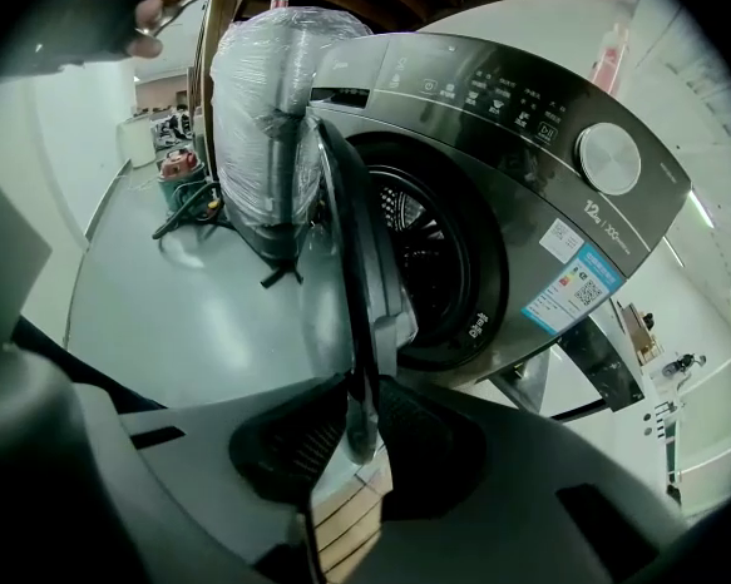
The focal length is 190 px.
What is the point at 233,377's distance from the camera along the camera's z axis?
59.6 centimetres

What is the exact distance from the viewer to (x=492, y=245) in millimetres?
201

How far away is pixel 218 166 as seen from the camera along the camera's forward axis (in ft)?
2.446

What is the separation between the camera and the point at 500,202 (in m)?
0.169

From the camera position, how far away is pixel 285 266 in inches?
36.31

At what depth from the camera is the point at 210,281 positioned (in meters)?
0.784

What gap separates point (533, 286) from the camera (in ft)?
0.593

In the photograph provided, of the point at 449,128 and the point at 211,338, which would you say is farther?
the point at 211,338

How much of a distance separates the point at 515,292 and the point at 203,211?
5.061 feet

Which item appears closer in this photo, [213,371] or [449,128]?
[449,128]

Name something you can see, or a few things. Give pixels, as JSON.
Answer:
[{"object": "door", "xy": [345, 251]}]

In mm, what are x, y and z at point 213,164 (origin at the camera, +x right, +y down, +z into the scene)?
(-1121, -932, 1004)

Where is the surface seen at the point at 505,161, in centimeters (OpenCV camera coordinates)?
(14.3, -13.1, 14.2)

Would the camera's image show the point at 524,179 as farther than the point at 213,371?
No

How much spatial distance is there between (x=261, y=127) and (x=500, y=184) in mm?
736

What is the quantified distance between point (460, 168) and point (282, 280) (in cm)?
88.5

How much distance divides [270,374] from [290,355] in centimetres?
10.5

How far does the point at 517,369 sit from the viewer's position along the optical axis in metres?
0.821
